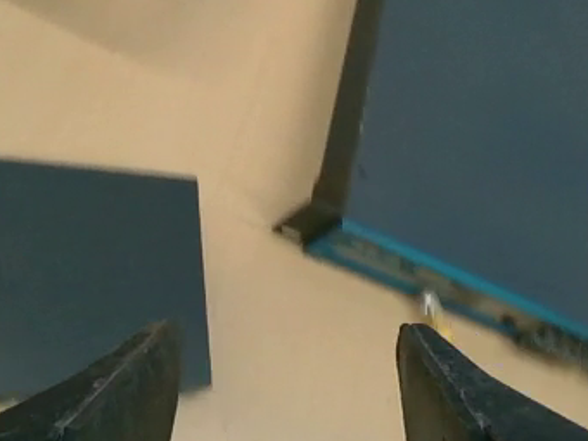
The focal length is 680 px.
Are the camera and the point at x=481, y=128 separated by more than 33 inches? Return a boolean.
False
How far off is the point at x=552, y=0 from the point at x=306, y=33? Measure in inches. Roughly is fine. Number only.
8
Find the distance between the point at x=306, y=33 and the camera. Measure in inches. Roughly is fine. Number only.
17
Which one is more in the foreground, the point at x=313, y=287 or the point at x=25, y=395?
point at x=25, y=395
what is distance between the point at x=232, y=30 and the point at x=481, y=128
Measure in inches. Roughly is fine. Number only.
6
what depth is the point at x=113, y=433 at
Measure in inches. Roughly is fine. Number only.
4
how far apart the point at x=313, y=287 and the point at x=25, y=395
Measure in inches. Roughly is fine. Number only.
6
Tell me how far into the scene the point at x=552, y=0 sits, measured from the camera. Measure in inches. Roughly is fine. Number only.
19
